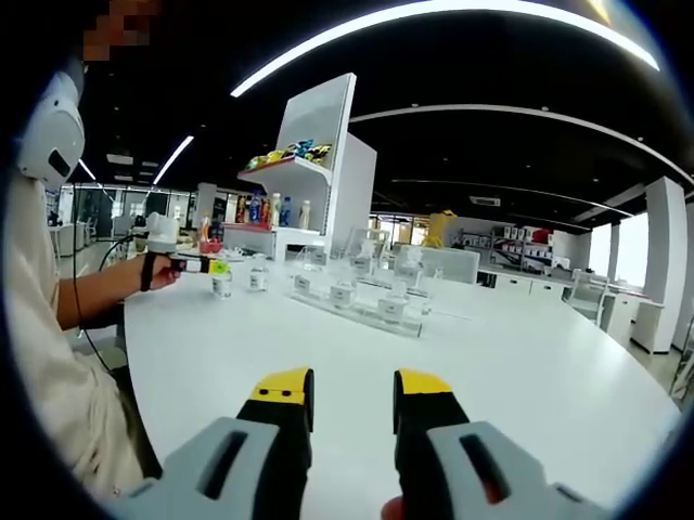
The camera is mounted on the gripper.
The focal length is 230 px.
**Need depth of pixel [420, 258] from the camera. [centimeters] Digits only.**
45.3

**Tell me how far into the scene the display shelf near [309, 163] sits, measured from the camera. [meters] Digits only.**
1.137

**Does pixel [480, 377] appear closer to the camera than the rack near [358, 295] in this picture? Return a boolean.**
True

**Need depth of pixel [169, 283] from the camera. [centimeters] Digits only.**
34.7

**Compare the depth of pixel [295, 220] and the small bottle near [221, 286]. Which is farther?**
pixel [295, 220]

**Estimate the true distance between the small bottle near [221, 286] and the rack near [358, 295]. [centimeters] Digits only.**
29.4

